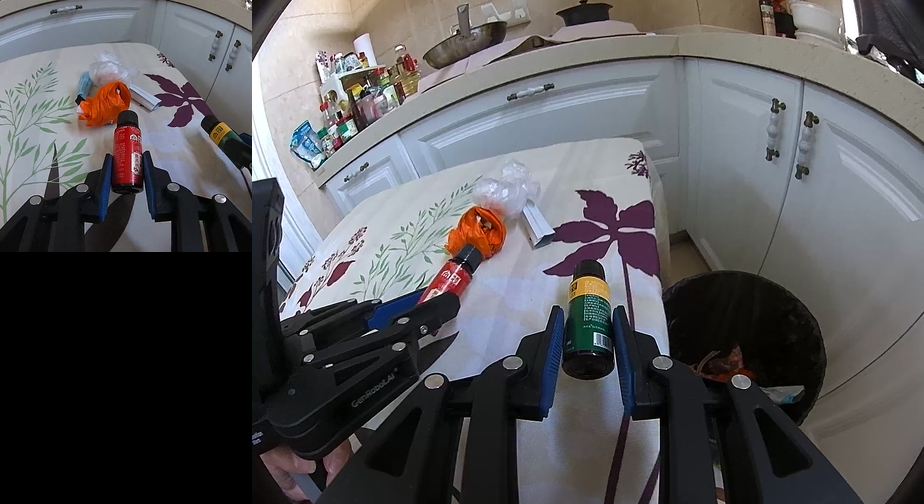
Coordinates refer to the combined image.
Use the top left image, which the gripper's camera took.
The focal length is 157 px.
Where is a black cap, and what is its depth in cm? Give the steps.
Position in the image: (128, 118)
Edge pixels: (117, 118), (137, 118)
Size in pixels = 137 - 117 = 20 px
Actual size ≈ 1.8 cm
Depth = focal length · actual size / size in pixels = 157 · 1.8 / 20 = 14.1 cm
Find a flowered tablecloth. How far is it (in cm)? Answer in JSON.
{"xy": [10, 152], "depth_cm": 13.7}
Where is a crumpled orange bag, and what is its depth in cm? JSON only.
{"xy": [107, 106], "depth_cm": 15.2}
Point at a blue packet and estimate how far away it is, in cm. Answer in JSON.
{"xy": [83, 87], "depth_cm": 20.2}
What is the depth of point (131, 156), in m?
0.108
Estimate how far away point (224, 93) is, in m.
0.487
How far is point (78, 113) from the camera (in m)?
0.160
